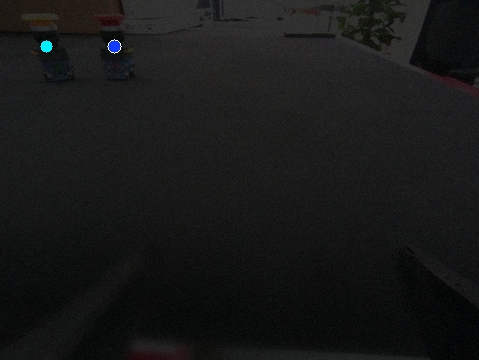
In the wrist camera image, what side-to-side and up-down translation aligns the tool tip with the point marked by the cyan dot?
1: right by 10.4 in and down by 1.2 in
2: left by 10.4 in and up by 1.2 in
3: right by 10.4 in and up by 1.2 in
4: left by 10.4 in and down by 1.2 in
2
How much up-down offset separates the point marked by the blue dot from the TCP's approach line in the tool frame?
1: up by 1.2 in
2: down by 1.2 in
1
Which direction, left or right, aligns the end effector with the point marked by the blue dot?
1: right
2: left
2
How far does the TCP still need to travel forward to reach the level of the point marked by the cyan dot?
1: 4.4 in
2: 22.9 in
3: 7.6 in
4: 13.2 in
4
